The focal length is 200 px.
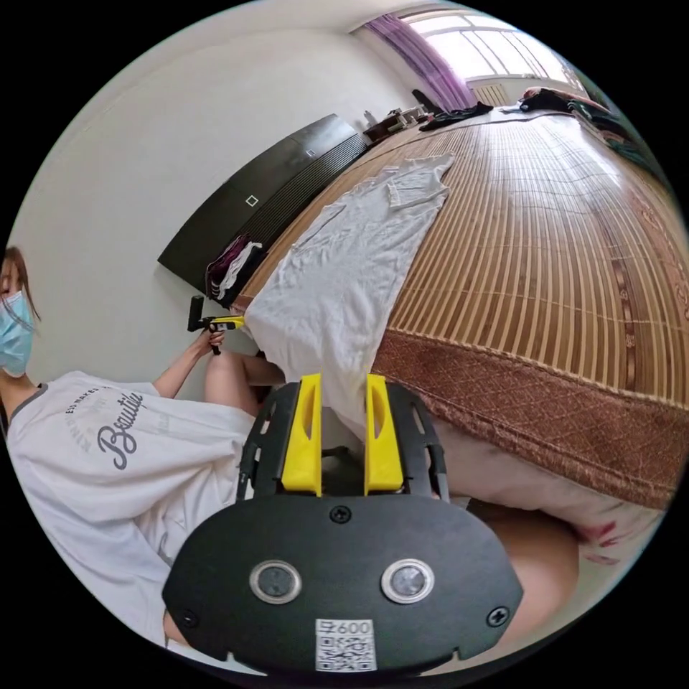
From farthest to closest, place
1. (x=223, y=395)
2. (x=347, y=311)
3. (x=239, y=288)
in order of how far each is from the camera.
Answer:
(x=239, y=288) → (x=223, y=395) → (x=347, y=311)

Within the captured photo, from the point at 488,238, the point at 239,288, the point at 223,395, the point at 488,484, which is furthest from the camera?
the point at 239,288

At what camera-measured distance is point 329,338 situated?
322 millimetres

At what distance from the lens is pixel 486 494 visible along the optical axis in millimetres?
143

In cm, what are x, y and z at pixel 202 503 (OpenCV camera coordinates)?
(-25.6, 26.9, 24.3)

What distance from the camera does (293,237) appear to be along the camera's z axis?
0.84 m

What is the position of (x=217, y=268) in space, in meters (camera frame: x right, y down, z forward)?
(-0.652, -0.432, 0.858)

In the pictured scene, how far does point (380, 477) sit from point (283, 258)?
0.80 metres

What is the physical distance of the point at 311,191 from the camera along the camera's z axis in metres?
1.30

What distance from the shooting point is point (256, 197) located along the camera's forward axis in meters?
1.17

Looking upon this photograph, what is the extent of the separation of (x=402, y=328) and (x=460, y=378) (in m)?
0.10

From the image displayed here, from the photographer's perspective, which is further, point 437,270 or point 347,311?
point 347,311

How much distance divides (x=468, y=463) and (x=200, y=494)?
0.42 meters

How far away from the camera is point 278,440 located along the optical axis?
72mm

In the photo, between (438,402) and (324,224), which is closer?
(438,402)

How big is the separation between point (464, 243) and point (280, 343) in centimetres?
40.9

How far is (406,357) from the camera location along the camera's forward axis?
22.6 centimetres

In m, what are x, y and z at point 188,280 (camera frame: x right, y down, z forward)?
(-1.059, -0.488, 1.067)

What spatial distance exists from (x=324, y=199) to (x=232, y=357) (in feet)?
3.02

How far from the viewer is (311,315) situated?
1.288 ft

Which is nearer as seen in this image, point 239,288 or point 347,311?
point 347,311

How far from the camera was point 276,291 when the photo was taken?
599mm

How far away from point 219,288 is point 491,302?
1.21 m
